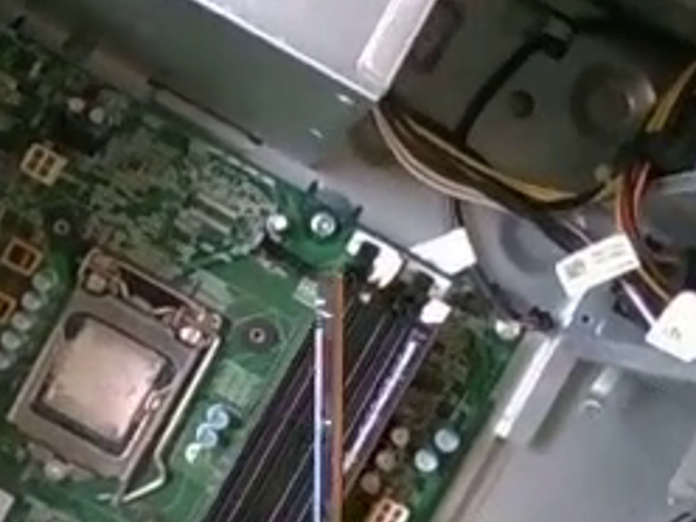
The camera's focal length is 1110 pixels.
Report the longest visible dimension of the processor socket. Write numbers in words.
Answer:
Seven centimetres.
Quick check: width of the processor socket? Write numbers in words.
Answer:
Five centimetres.
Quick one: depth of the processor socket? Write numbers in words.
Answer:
Thirty-seven centimetres.
